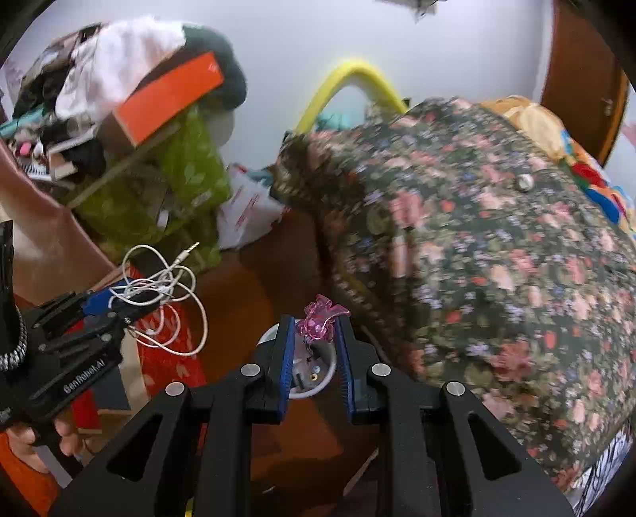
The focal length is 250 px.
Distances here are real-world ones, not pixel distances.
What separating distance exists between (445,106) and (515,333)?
57.3 centimetres

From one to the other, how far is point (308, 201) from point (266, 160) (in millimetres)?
648

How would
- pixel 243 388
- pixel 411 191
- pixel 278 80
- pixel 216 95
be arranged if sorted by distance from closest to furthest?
pixel 243 388
pixel 411 191
pixel 216 95
pixel 278 80

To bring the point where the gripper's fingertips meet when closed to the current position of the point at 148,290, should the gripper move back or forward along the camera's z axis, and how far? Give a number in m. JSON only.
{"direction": "forward", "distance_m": 0.035}

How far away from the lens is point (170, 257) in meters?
0.757

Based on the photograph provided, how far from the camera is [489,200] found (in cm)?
35.1

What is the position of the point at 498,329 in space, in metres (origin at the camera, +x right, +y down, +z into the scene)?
(0.244, 0.087, 0.241)

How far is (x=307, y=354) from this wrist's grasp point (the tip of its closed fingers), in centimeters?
56.1

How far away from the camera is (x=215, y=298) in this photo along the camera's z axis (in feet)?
2.714

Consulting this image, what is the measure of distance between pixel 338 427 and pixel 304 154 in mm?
690

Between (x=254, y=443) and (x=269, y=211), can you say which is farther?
(x=269, y=211)

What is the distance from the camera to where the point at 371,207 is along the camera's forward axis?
1.130ft

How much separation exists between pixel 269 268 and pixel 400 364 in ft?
2.033

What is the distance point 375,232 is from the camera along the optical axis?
34.8 cm

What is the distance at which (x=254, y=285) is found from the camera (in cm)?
84.0

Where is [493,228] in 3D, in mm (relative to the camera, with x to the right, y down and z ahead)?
(298, -55, 316)

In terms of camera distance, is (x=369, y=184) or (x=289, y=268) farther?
(x=289, y=268)

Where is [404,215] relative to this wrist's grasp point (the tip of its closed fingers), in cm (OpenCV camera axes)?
(13.0, -10.2, 19.0)

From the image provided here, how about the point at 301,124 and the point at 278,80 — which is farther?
the point at 301,124

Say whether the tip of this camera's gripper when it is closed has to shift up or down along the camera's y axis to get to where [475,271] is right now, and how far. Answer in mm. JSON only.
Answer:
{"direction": "up", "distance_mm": 24}

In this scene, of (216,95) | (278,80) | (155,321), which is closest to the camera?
(155,321)

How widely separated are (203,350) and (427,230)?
0.739 meters

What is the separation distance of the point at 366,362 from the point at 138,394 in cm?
50.7

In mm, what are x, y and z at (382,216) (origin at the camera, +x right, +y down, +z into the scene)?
(102, -66, 335)

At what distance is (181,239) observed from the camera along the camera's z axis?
728 mm

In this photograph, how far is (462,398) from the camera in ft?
0.178

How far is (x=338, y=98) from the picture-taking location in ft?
3.043
